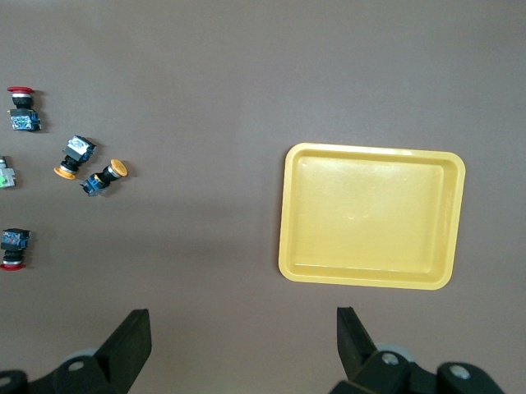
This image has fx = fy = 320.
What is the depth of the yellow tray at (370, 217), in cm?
61.1
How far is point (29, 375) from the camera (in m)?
0.674
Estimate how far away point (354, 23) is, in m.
0.584
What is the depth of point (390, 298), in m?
0.639
